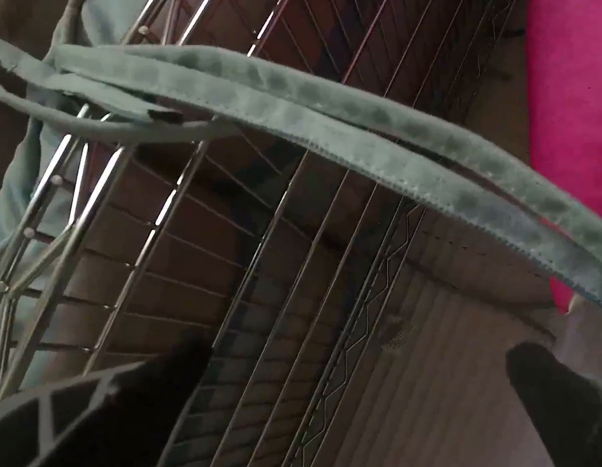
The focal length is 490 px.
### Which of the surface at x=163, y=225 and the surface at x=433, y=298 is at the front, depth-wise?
the surface at x=163, y=225

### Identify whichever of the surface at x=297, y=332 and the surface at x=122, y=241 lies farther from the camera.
the surface at x=297, y=332

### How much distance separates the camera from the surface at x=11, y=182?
22.5 centimeters

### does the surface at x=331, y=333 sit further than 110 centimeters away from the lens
no

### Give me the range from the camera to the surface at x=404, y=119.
11.4 centimeters

